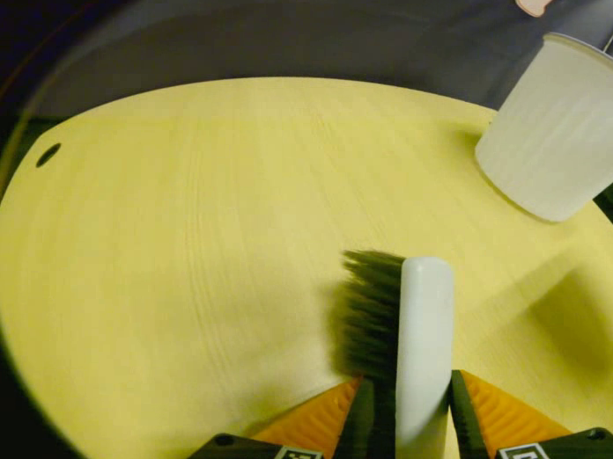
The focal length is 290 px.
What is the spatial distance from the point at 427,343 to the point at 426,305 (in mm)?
19

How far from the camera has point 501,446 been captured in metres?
0.04

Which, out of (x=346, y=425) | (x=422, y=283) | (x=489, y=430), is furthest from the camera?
(x=422, y=283)

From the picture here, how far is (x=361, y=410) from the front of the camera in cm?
8.8

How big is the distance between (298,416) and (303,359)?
0.04 m

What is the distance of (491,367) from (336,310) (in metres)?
0.10

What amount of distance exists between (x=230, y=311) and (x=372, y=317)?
74 mm

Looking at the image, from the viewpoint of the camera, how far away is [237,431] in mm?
99

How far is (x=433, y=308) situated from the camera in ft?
0.34

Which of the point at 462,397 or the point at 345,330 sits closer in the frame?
the point at 462,397

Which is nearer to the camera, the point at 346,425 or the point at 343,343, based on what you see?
the point at 346,425

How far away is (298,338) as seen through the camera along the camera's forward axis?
0.13m

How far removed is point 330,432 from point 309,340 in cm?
5.9

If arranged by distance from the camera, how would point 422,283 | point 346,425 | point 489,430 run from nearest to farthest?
point 489,430 → point 346,425 → point 422,283

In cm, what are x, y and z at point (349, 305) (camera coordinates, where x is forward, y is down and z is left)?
(14.5, 4.7, -2.2)

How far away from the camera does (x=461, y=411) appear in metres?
0.07

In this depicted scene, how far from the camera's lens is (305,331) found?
13.5 cm

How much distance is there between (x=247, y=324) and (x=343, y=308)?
0.172ft

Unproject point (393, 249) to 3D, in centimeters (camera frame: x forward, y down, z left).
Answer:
(17.3, 1.4, -5.6)

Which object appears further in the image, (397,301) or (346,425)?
(397,301)

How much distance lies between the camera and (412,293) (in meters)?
0.11

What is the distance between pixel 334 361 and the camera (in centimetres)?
12.5

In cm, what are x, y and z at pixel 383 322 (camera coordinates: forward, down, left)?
(12.4, 5.1, -3.5)
